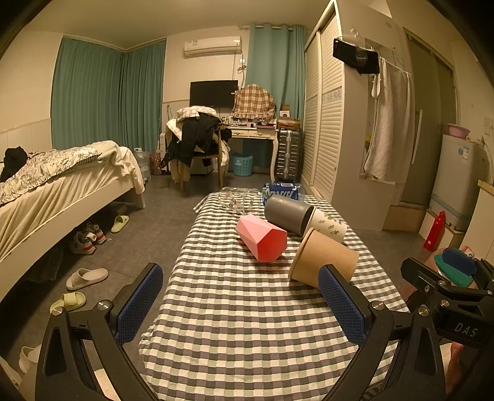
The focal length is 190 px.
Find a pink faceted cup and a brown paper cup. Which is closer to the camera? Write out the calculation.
Pink faceted cup: pixel (262, 237), depth ≈ 29.8 cm
Brown paper cup: pixel (327, 258), depth ≈ 23.2 cm
Compare the depths: 23.2 < 29.8
Answer: brown paper cup
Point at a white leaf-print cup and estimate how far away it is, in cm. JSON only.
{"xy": [329, 225], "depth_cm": 34.0}
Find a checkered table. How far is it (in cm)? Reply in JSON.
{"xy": [234, 308], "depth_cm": 23.4}
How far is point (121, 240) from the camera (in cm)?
116.1
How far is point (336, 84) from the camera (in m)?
1.203
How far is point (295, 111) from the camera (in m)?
2.388
